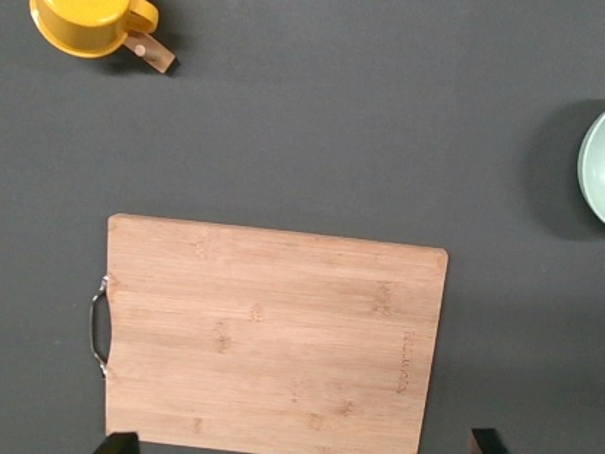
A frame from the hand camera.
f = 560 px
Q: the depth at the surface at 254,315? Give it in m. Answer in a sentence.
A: The depth of the surface at 254,315 is 0.561 m.
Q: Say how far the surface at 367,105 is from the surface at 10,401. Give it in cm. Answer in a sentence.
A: The actual distance between the surface at 367,105 and the surface at 10,401 is close to 48.2 cm.
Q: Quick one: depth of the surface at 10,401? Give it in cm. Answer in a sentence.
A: From where the picture was taken, the surface at 10,401 is about 60.6 cm away.
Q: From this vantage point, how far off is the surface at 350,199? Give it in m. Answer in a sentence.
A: The z-distance from the camera to the surface at 350,199 is 0.546 m.
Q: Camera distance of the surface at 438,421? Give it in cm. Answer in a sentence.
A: The surface at 438,421 lies at roughly 57.6 cm from the camera.
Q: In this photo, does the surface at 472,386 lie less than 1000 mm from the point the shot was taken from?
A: Yes
